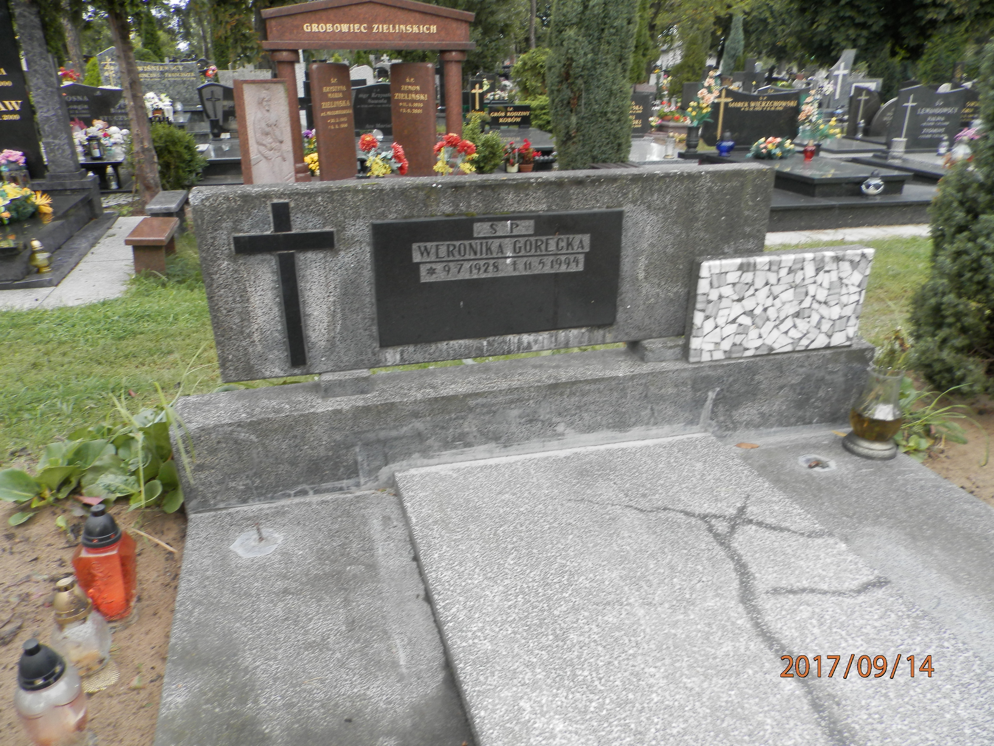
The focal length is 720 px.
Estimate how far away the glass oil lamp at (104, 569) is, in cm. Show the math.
Edges: (102, 504), (106, 619)
Physical size ≈ 24.2 cm
Size in the image = √((106 - 102)² + (619 - 504)²) = 115 px
Depth = focal length · physical size / size in the image = 720 · 24.2 / 115 = 151.5 cm
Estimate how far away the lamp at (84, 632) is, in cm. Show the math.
Edges: (56, 585), (109, 659)
Physical size ≈ 17.6 cm
Size in the image = √((109 - 56)² + (659 - 585)²) = 91 px
Depth = focal length · physical size / size in the image = 720 · 17.6 / 91 = 139.3 cm
